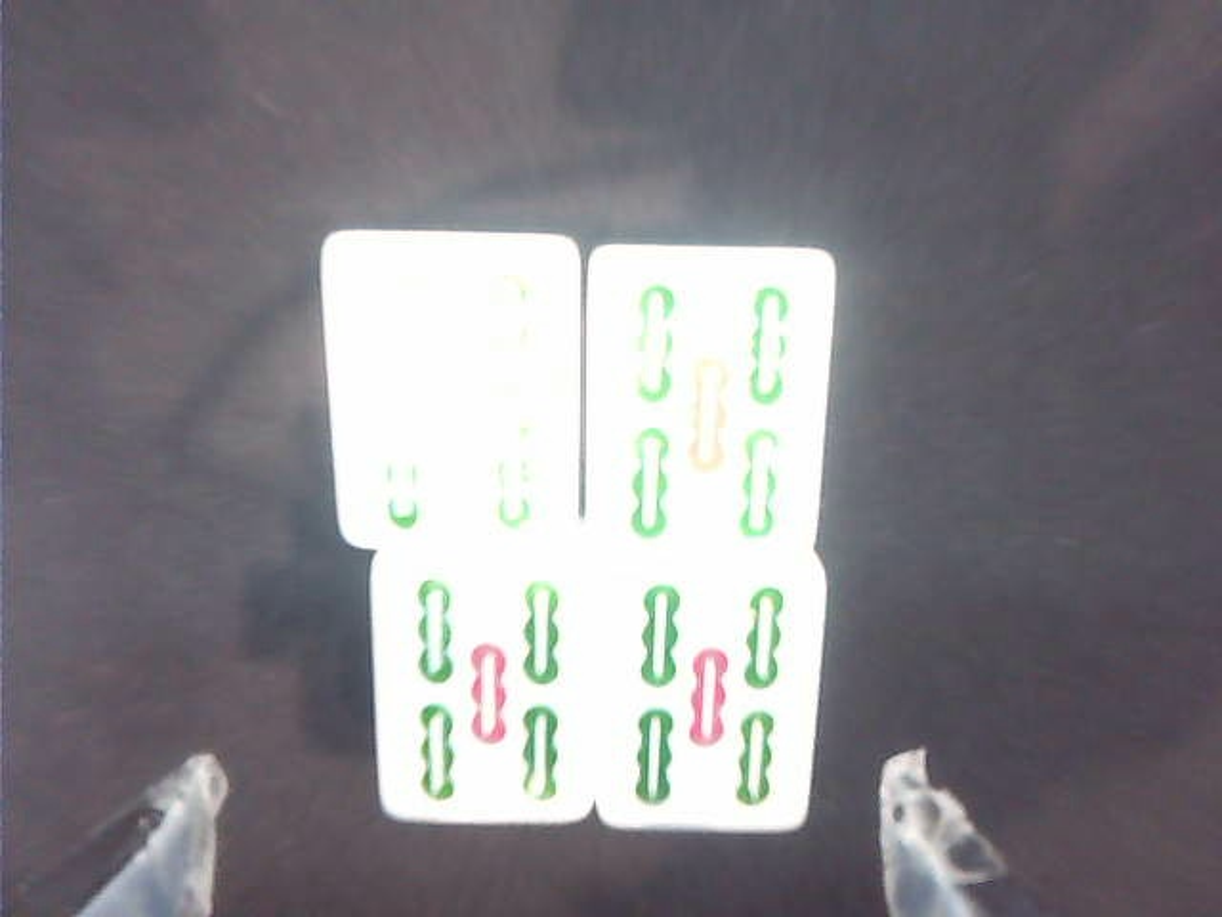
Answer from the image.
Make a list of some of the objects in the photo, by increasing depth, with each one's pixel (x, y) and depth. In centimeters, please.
- white mahjong tile: [453, 360], 11.8 cm
- white mahjong tile: [482, 715], 13.0 cm

